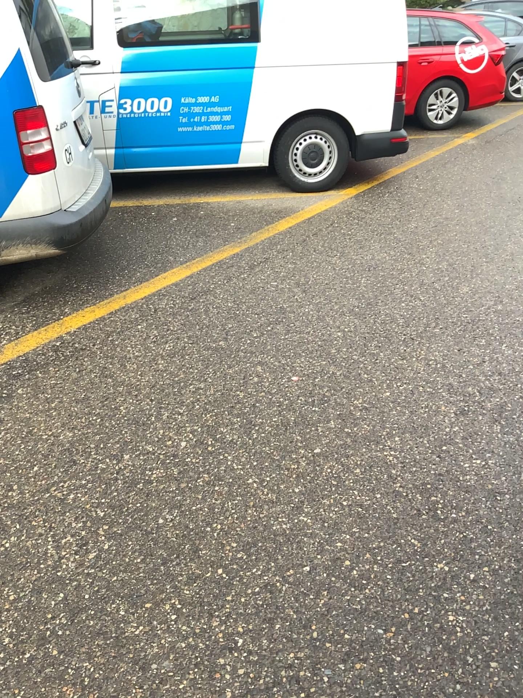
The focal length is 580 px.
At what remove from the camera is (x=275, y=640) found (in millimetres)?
1551

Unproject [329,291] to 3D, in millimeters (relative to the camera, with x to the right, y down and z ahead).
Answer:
(415, -297, 3473)

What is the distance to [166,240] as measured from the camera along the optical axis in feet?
14.0

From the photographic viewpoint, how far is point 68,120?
299cm

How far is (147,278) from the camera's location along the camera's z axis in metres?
3.67

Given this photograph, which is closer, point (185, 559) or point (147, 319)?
point (185, 559)

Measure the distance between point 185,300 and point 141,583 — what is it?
1.94 meters

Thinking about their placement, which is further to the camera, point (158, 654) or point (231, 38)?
point (231, 38)

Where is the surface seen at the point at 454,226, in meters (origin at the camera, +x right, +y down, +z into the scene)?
(1.48, -0.87, 4.41)

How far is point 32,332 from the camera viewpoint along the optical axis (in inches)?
121

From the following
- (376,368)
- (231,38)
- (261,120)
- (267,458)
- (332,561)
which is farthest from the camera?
(261,120)

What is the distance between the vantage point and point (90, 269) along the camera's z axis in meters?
3.78

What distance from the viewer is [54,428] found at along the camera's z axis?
237 centimetres

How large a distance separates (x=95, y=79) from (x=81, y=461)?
3.56 metres

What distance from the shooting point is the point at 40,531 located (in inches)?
74.8

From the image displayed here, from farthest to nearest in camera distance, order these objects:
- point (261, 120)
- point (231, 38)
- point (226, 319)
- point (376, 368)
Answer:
point (261, 120) → point (231, 38) → point (226, 319) → point (376, 368)

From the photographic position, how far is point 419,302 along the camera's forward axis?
3.33 m

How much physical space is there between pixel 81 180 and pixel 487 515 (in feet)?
8.50

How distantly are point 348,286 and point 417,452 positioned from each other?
5.00ft

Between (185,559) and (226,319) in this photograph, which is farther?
(226,319)

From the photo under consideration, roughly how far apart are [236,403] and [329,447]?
474 millimetres

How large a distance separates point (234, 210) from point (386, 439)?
3048mm

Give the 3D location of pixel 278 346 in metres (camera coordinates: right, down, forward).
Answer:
(0.09, 0.02, 2.93)
